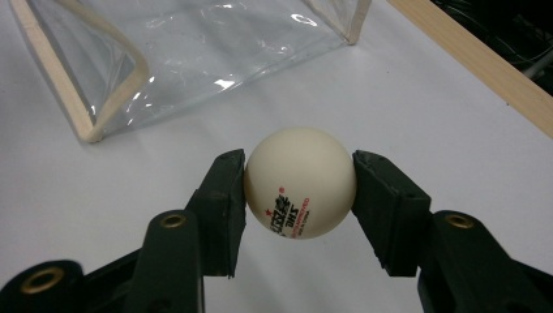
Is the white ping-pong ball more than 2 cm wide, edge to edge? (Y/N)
Y

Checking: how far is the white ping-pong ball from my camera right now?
7 cm

